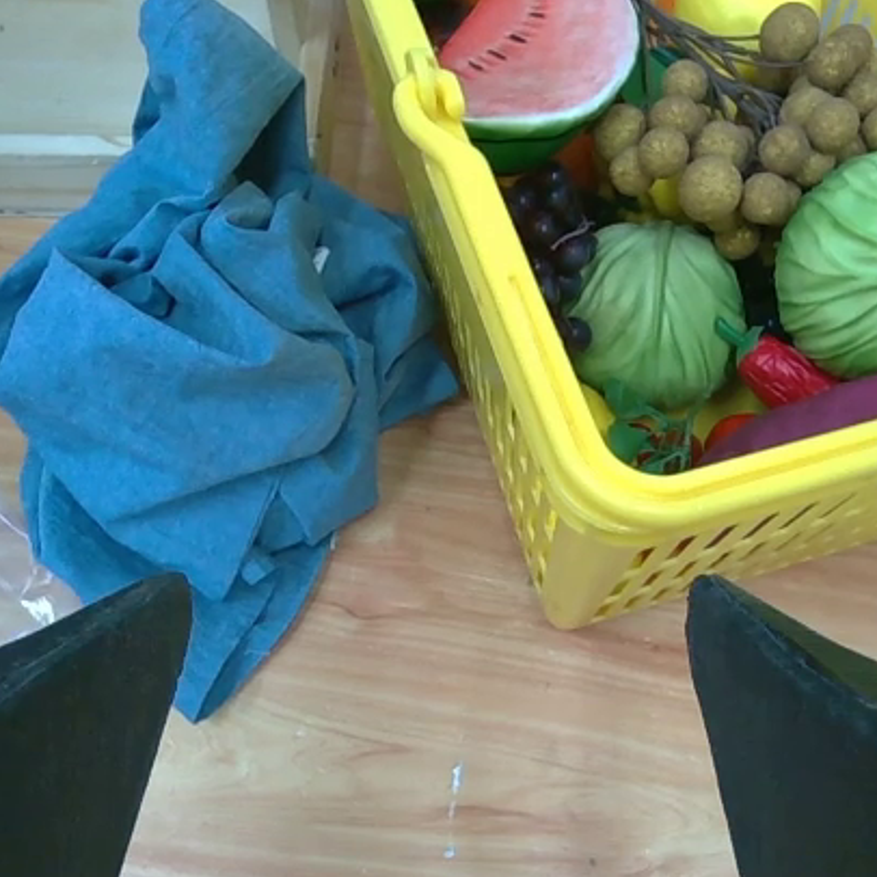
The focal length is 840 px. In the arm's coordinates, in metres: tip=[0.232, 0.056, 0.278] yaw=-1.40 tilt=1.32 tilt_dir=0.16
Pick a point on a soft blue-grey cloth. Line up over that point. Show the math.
Soft blue-grey cloth: at (201, 351)
Spot straight below the gripper: (433, 781)
Gap right in the picture ≈ -0.093 m
Gap up in the picture ≈ 0.142 m
Picture right, in the arm's axes = (cos(yaw), sin(yaw)) = (cos(-1.40), sin(-1.40)) = (0.170, -0.985)
Picture up, in the arm's axes = (-sin(yaw), cos(yaw)) = (0.985, 0.170)
Move = gap right * picture right + gap up * picture up = -0.093 * (0.170, -0.985) + 0.142 * (0.985, 0.170) = (0.124, 0.116) m
Goal = tip + move = (0.232, 0.056) + (0.124, 0.116) = (0.356, 0.172) m
Distance to move = sqrt(0.124^2 + 0.116^2) = 0.170 m
Lined up already (within 0.02 m)? 0.170 >= 0.02, so no
